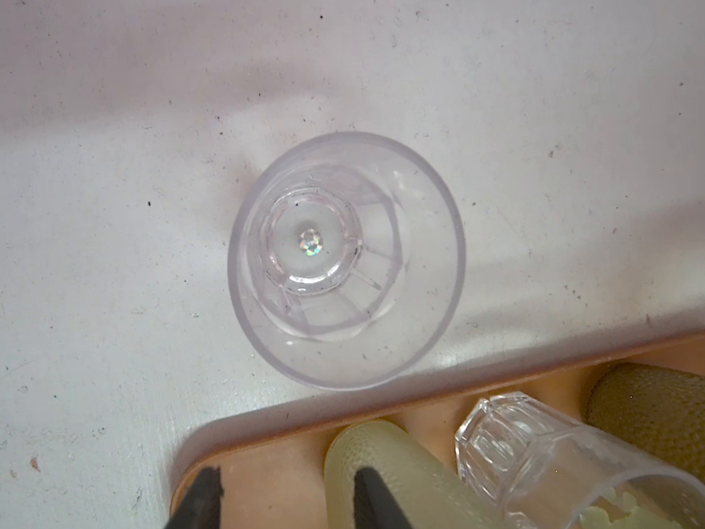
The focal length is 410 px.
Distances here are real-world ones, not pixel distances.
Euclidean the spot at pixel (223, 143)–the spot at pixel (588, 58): 210 millimetres.
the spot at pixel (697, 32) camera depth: 274 millimetres.
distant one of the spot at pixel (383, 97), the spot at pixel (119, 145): The spot at pixel (383, 97).
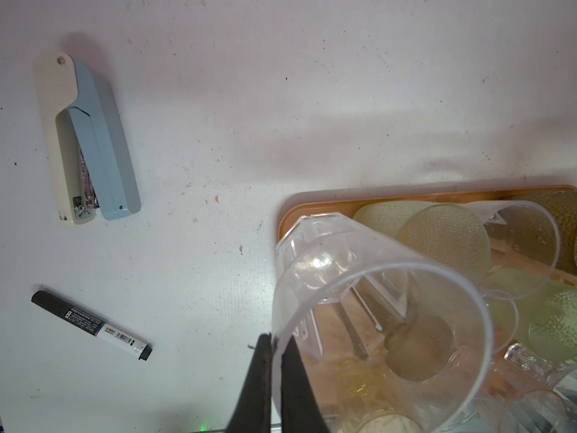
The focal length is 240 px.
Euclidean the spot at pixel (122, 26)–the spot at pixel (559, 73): 491 millimetres.
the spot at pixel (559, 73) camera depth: 298 millimetres.
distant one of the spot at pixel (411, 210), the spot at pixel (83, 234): The spot at pixel (83, 234).
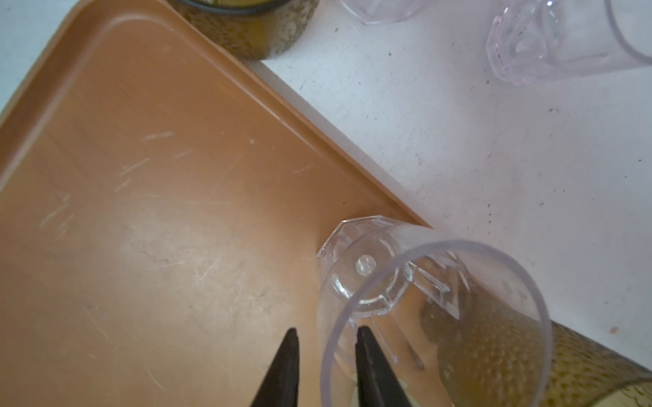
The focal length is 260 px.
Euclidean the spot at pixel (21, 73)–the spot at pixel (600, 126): 367 millimetres.
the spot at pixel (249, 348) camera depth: 173 millimetres.
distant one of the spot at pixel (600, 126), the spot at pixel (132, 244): The spot at pixel (600, 126).
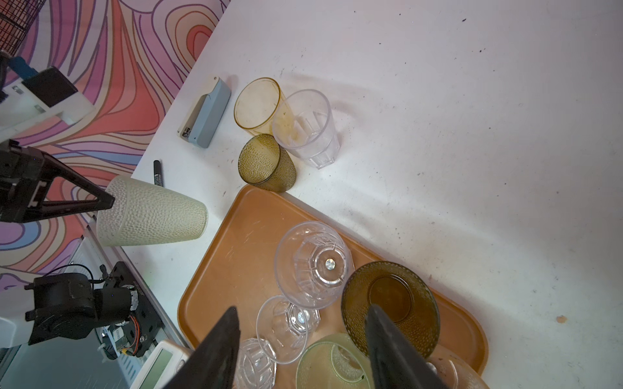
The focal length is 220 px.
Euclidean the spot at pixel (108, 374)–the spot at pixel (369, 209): 574 millimetres.
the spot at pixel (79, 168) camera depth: 545 millimetres.
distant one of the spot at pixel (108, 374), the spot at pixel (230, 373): The spot at pixel (108, 374).
